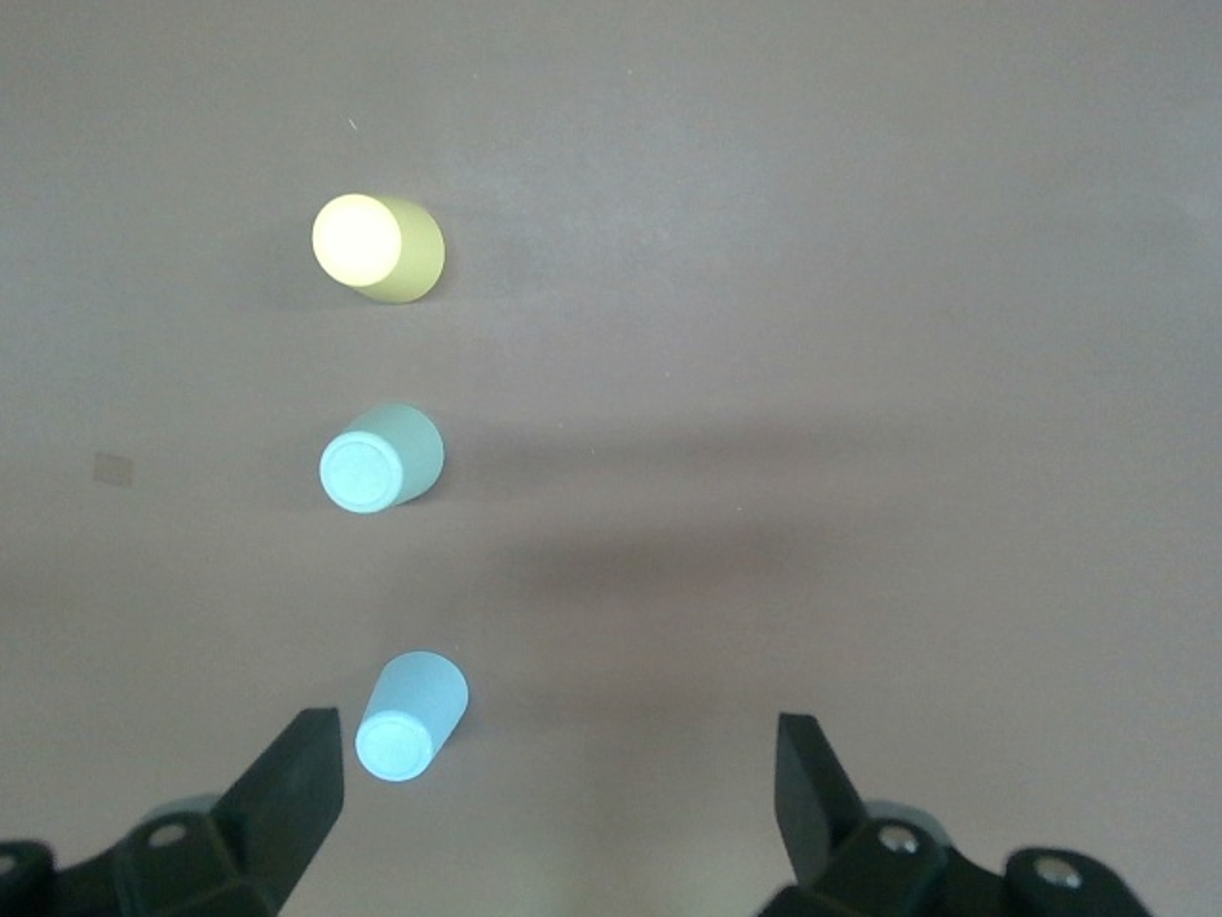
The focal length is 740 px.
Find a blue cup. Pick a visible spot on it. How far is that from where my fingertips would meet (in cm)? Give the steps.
Where the fingertips would meet: pixel (567, 730), depth ≈ 16.4 cm
Blue cup: pixel (388, 457), depth ≈ 49.6 cm
Forward = object depth - fingertip depth = 49.6 - 16.4 = 33.2 cm
Right of the fingertips ≈ -14.2 cm
Down from the fingertips ≈ -6.2 cm
Distance = sqrt(forward^2 + right^2 + down^2) = sqrt(33.2^2 + (-14.2)^2 + (-6.2)^2) = 36.6 cm
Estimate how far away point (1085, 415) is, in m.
0.567
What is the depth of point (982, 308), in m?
0.553
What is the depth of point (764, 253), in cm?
54.6
